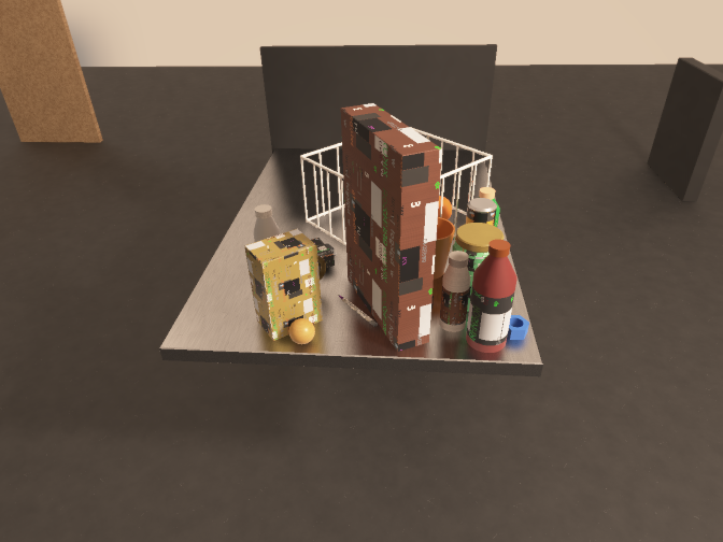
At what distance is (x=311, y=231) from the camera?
1.173 m

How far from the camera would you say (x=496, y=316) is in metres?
0.800

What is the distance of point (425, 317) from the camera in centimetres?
83.0

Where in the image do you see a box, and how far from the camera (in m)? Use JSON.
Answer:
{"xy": [391, 219], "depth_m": 0.745}

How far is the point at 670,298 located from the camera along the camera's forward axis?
1.980 metres

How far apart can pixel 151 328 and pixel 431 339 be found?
4.418 feet

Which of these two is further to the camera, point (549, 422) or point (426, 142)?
point (549, 422)

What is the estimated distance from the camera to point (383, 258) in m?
0.808

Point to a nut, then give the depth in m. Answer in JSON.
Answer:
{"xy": [518, 327], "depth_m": 0.859}

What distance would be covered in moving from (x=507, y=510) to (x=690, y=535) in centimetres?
41.3

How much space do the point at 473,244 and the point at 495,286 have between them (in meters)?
0.104

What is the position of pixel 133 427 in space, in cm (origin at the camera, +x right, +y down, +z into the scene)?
(-65.5, 45.1, 152.8)

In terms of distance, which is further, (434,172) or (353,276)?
(353,276)

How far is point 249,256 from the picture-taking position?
831 mm

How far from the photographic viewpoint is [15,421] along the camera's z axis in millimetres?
1556

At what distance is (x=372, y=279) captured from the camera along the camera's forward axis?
0.877 meters

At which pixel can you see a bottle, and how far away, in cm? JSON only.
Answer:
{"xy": [455, 293], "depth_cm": 83.9}

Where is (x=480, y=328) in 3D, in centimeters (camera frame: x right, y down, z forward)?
(18.4, 8.9, 82.0)

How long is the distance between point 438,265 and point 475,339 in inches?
7.71

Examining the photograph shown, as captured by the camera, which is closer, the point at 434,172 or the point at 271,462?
the point at 434,172
